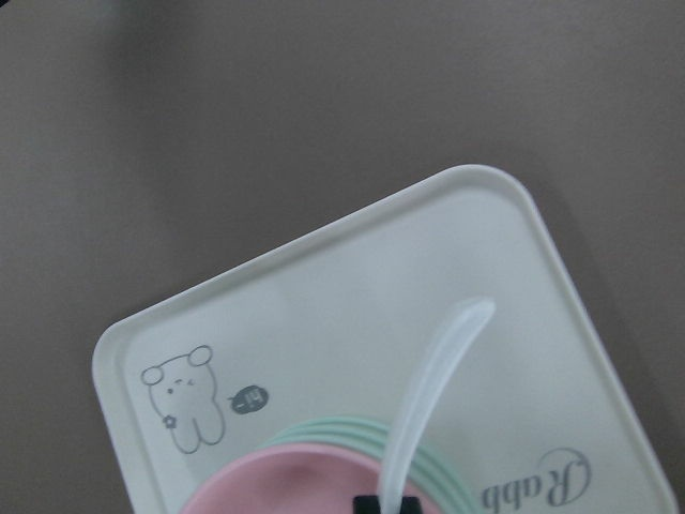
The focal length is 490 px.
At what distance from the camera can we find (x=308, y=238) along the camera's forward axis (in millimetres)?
298

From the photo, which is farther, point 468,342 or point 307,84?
point 307,84

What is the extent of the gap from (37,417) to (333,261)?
0.263 meters

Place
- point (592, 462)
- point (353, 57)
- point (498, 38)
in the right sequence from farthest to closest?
1. point (353, 57)
2. point (498, 38)
3. point (592, 462)

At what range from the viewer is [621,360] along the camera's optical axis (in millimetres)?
247

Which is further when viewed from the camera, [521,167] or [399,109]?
[399,109]

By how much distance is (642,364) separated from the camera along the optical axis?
0.244 m

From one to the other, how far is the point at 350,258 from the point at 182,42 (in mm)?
193

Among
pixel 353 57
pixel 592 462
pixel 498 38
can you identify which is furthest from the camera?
pixel 353 57

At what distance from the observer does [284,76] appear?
0.313 m

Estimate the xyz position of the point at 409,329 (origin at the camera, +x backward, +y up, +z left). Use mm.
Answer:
(-281, -42, -37)

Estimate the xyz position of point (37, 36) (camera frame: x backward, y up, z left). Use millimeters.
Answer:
(-384, 171, 239)

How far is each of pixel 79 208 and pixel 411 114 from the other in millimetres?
251

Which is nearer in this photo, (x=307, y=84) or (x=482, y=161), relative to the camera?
(x=482, y=161)

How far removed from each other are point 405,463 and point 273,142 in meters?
0.205

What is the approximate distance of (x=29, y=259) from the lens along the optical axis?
37.9 cm

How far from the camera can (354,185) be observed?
0.968 feet

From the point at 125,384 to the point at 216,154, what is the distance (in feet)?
0.560

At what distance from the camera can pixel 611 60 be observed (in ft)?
0.828

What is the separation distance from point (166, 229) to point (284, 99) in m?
0.119

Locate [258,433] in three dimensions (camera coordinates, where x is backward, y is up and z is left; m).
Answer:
(-0.310, -0.111, 0.053)

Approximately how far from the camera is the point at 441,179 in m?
0.274

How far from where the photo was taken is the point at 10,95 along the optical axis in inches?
15.45
